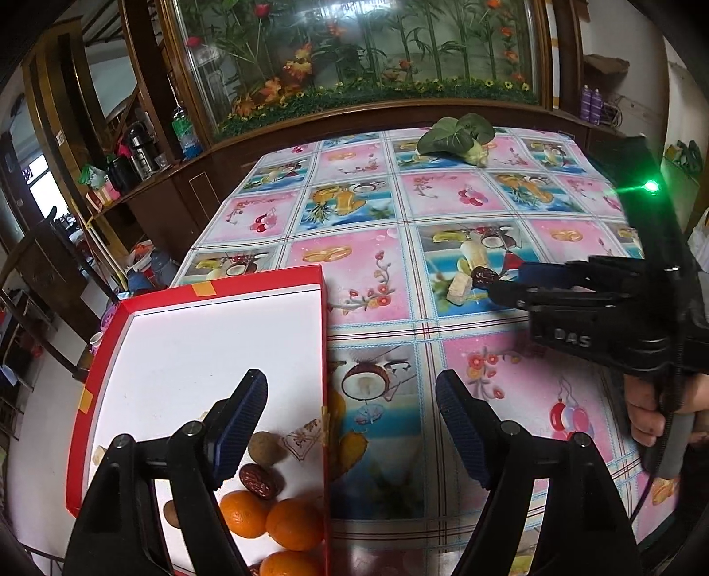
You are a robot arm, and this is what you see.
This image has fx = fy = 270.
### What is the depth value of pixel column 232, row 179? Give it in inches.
The camera is 49.9 inches from pixel column 232, row 179.

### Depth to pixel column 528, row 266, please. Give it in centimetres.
The depth is 19.0 centimetres.

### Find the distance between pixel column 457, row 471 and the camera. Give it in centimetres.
13.4 centimetres.

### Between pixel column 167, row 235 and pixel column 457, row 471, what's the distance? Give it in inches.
About 68.5 inches apart.

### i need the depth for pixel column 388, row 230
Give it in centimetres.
Somewhere near 29.9 centimetres.

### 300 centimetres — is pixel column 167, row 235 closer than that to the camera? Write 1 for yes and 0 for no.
1

